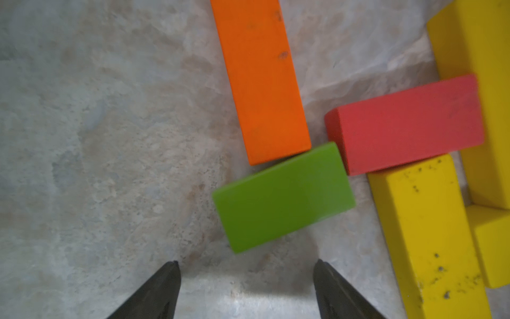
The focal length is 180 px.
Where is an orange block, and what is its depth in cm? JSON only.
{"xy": [250, 25], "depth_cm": 7.6}
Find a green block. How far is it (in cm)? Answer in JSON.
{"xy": [301, 191], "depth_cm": 7.7}
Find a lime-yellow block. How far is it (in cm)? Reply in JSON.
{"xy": [415, 191], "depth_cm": 7.9}
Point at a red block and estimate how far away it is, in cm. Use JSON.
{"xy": [422, 122], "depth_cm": 7.6}
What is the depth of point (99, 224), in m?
0.09
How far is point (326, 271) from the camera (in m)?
0.09
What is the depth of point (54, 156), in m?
0.09
